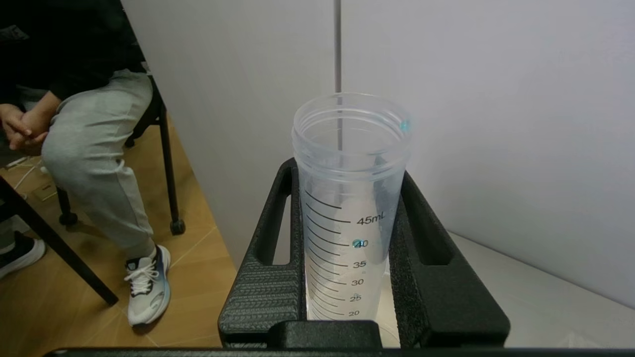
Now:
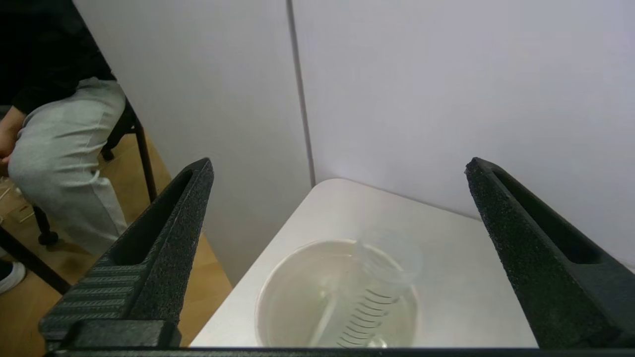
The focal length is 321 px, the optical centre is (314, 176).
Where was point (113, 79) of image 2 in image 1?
[143, 72]
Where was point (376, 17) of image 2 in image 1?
[420, 55]
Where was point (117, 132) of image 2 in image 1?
[142, 123]
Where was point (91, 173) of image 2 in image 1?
[116, 162]
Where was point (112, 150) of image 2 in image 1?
[135, 140]
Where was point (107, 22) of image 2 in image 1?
[152, 26]
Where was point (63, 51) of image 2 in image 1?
[101, 44]
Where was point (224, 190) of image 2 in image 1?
[245, 192]
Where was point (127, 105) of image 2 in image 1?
[155, 97]
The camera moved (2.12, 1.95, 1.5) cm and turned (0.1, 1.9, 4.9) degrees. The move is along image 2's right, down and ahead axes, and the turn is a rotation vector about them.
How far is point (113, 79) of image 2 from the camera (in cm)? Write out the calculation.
Match in image 1: (143, 72)
Lens distortion: small
Corrected for the turn = (143, 72) rotated by (-0.1, -1.9, -4.9) degrees = (121, 86)
Disparity in x = 121 - 113 = 8 px, too small to triangulate
Estimated depth ≈ 111.0 cm
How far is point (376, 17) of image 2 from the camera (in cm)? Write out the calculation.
Match in image 1: (420, 55)
Lens distortion: small
Corrected for the turn = (420, 55) rotated by (-0.1, -1.9, -4.9) degrees = (398, 49)
Disparity in y = 49 - 17 = 32 px
Pixels from centre = 49 - 176 = -127 px
Depth = (focal length · move down - pixels from centre · move ahead) / disparity = (321 · 1.95 - (-127) · 1.5) / 32 = (625.95 - (-190.5)) / 32 = 816.45 / 32 = 25.5 cm
